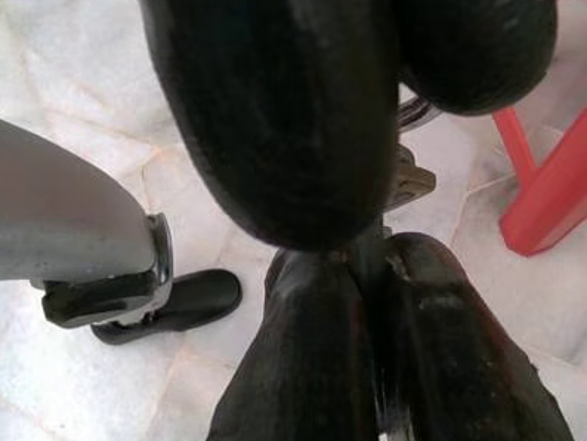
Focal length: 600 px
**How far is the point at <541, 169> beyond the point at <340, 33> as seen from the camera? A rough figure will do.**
roughly 625 millimeters

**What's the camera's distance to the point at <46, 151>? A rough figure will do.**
roughly 336 millimeters

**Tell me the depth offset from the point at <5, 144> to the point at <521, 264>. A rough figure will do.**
roughly 507 millimeters

